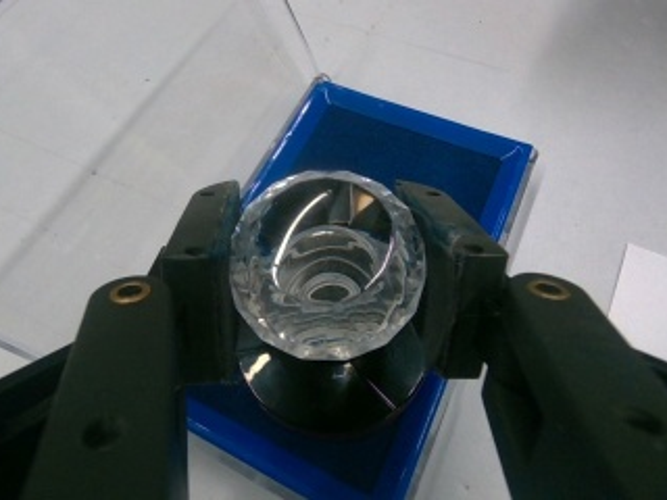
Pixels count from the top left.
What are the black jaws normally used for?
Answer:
gripping and holding objects
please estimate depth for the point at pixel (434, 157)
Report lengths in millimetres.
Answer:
164 mm
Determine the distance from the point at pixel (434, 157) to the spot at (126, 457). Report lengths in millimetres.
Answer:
142 mm
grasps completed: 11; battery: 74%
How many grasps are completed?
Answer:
11 grasps
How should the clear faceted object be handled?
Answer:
grip it gently, don't drop it
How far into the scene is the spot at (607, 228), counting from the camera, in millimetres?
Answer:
166 mm
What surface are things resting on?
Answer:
They are on a plain, whitish-grey flat surface.
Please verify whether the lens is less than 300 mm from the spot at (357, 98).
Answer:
yes
